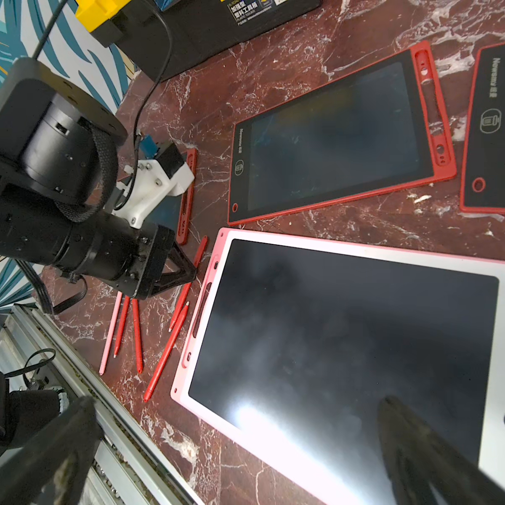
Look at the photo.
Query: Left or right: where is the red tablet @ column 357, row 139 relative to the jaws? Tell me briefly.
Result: Right, no doubt.
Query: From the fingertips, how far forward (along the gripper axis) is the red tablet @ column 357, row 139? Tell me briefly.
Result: The red tablet @ column 357, row 139: 238 mm.
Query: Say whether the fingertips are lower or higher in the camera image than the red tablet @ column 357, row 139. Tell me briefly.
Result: In the camera image, the fingertips appear lower than the red tablet @ column 357, row 139.
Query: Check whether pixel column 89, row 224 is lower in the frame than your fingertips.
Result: No.
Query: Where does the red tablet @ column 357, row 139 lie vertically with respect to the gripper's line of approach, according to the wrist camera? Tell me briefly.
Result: Approximately 52 mm up.
